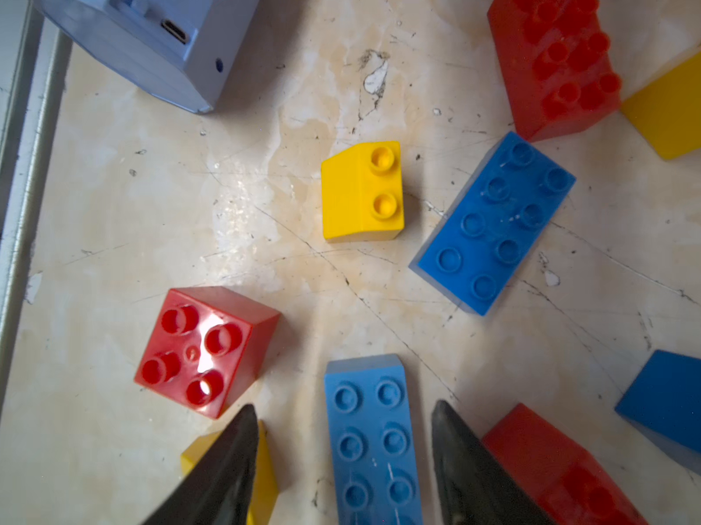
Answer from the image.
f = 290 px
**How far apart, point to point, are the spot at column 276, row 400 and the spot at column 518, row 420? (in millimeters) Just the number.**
103

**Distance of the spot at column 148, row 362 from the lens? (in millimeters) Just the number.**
93

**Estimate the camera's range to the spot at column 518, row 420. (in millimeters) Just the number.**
126

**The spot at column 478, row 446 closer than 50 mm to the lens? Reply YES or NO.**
NO.

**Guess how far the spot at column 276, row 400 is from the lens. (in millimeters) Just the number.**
133

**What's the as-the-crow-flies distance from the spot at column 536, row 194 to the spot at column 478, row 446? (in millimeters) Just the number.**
90

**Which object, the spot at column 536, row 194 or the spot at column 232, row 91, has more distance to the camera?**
spot at column 232, row 91

